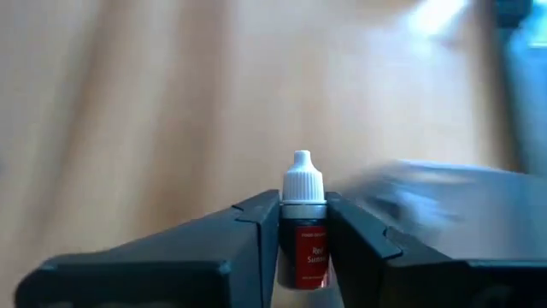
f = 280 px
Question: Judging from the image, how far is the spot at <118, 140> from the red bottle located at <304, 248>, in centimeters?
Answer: 12 cm or so.

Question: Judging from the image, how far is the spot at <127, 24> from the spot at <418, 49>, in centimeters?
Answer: 25 cm or so.

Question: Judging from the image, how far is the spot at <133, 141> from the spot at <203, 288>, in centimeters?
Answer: 14 cm or so.

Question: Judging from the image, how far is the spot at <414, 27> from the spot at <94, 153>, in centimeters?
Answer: 29 cm or so.

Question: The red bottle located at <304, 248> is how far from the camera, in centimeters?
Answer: About 9 cm from the camera.

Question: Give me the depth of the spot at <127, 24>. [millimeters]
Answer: Roughly 169 mm.

